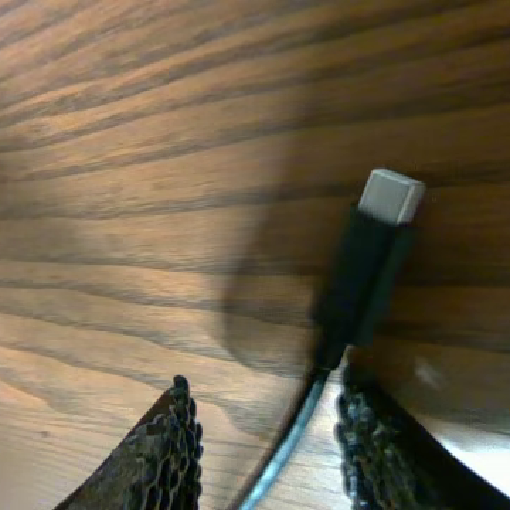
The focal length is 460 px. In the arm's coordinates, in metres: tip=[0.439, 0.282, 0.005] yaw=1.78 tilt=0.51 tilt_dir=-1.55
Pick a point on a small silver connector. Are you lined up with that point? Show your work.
Small silver connector: pixel (393, 191)
Spot straight below the gripper: (280, 389)
Error right in the image ≈ 0.023 m
Error up in the image ≈ 0.049 m
Image right, in the arm's axes = (cos(yaw), sin(yaw)) = (cos(1.78), sin(1.78)) = (-0.208, 0.978)
Image up, in the arm's axes = (-sin(yaw), cos(yaw)) = (-0.978, -0.208)
Move = error right × image right + error up × image up = 0.023 × (-0.208, 0.978) + 0.049 × (-0.978, -0.208) = (-0.053, 0.012) m
New position = tip + move = (0.439, 0.282) + (-0.053, 0.012) = (0.386, 0.294) m
Distance to move = √((-0.053)² + 0.012²) = 0.054 m
Lined up (within 0.02 m)? 0.054 ≥ 0.02, so no
